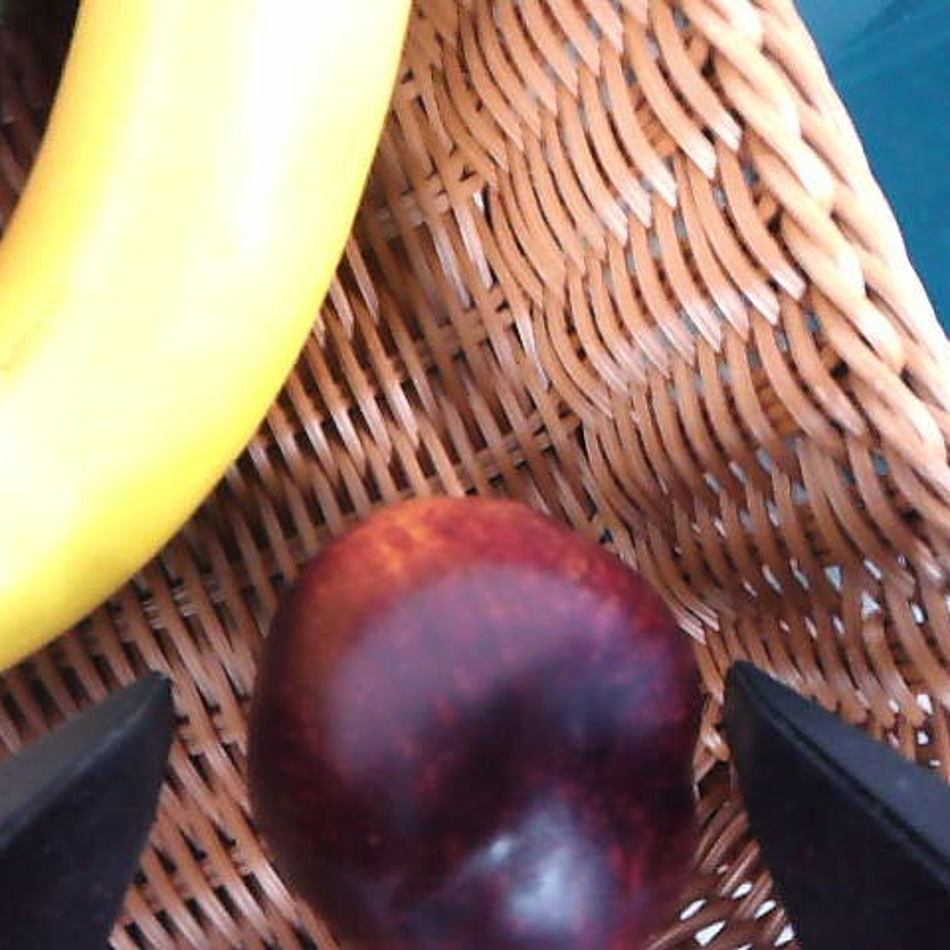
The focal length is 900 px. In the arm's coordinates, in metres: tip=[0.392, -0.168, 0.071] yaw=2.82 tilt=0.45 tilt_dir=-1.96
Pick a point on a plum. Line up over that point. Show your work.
Plum: pixel (479, 723)
Where the gripper would land: (459, 692)
Offset right in the picture ≈ 0.001 m
Offset up in the picture ≈ 0.000 m
Picture right, in the arm's axes = (cos(yaw), sin(yaw)) = (cos(2.82), sin(2.82)) = (-0.949, 0.316)
Picture up, in the arm's axes = (-sin(yaw), cos(yaw)) = (-0.316, -0.949)
Move = offset right × picture right + offset up × picture up = 0.001 × (-0.949, 0.316) + 0.000 × (-0.316, -0.949) = (-0.001, 0.000) m
Target = tip + move = (0.392, -0.168) + (-0.001, 0.000) = (0.391, -0.168) m
Distance to move = √((-0.001)² + 0.000²) = 0.001 m
Lined up before moving (within 0.02 m)? 0.001 < 0.02, so yes
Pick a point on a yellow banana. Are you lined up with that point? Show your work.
Yellow banana: pixel (99, 335)
Where the gripper would land: (459, 692)
Offset right in the picture ≈ -0.045 m
Offset up in the picture ≈ 0.046 m
Picture right, in the arm's axes = (cos(yaw), sin(yaw)) = (cos(2.82), sin(2.82)) = (-0.949, 0.316)
Picture up, in the arm's axes = (-sin(yaw), cos(yaw)) = (-0.316, -0.949)
Move = offset right × picture right + offset up × picture up = -0.045 × (-0.949, 0.316) + 0.046 × (-0.316, -0.949) = (0.028, -0.058) m
Target = tip + move = (0.392, -0.168) + (0.028, -0.058) = (0.420, -0.226) m
Distance to move = √(0.028² + (-0.058)²) = 0.064 m
Lined up (within 0.02 m)? 0.064 ≥ 0.02, so no
